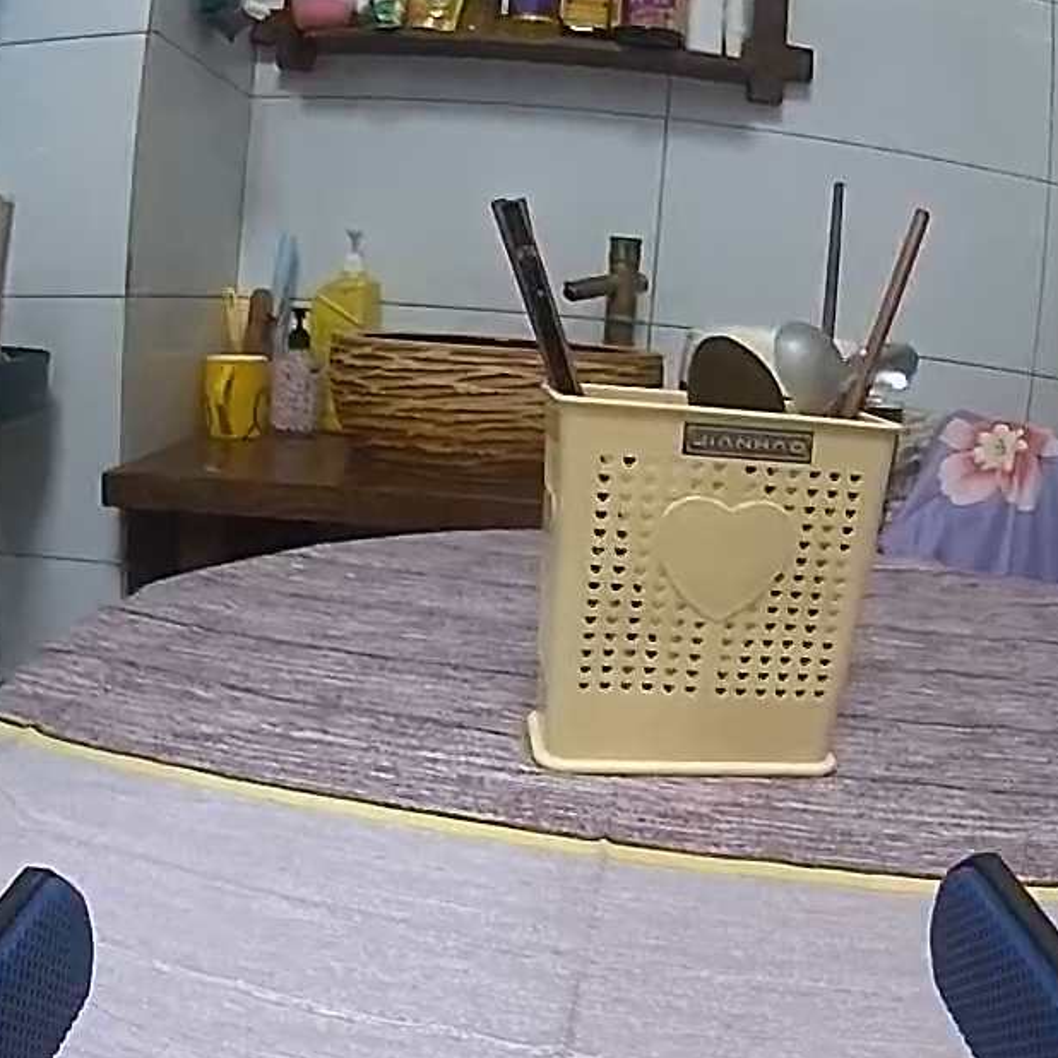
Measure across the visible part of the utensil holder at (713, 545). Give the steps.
Physical size ≈ 13.4 cm
Opposite edges: (541, 576), (861, 594)
Apparent size = √((861 - 541)² + (594 - 576)²) = 321 px
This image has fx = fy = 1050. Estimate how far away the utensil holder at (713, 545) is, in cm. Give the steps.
Distance from the camera = focal length · physical size / apparent size = 1050 · 13.4 / 321 = 43.8 cm
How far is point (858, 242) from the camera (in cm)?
140.0
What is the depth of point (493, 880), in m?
0.34
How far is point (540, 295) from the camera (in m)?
0.40
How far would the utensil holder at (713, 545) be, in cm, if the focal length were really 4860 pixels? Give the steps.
Distance from the camera = focal length · physical size / apparent size = 4860 · 13.4 / 321 = 202.9 cm
